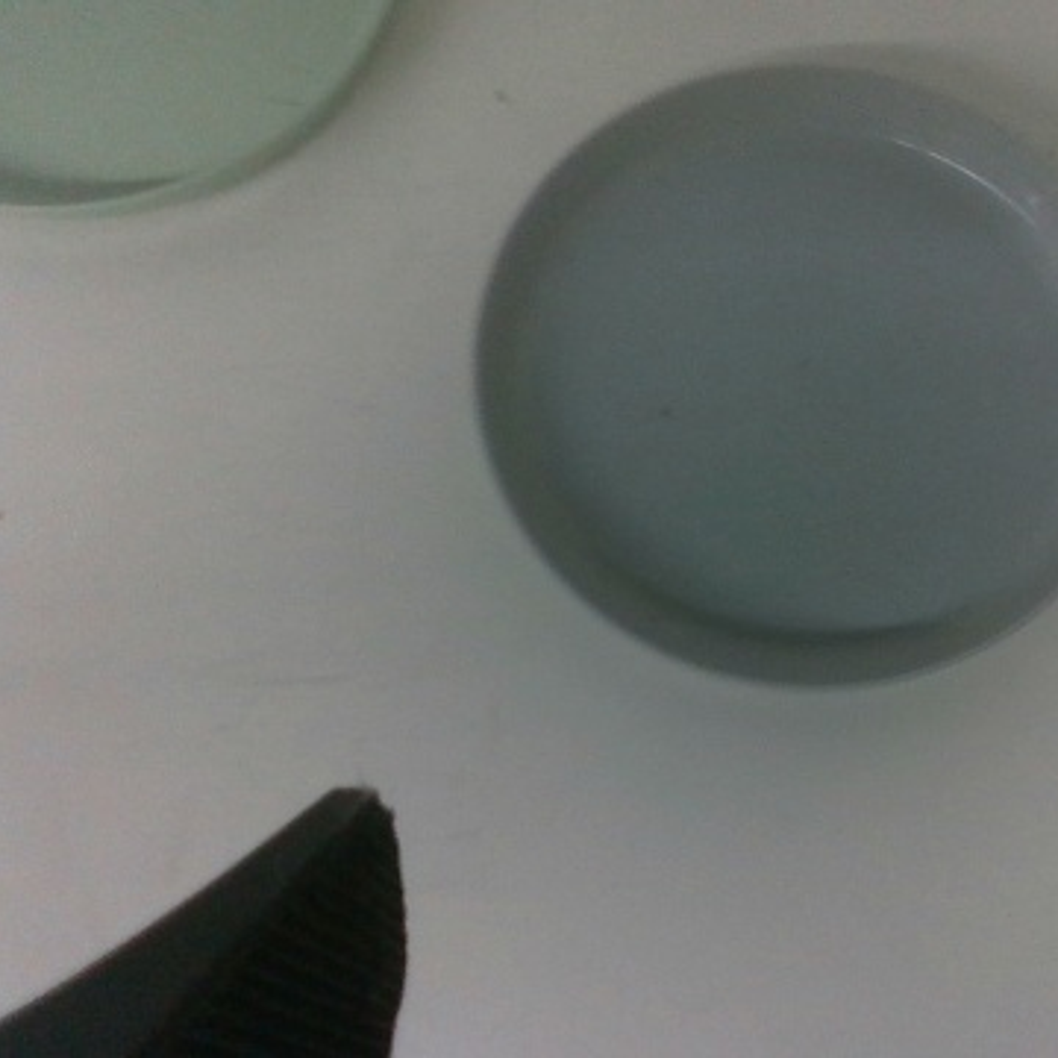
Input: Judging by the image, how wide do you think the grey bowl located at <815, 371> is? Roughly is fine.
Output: 19 cm.
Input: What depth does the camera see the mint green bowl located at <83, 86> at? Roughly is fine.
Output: 41 cm.
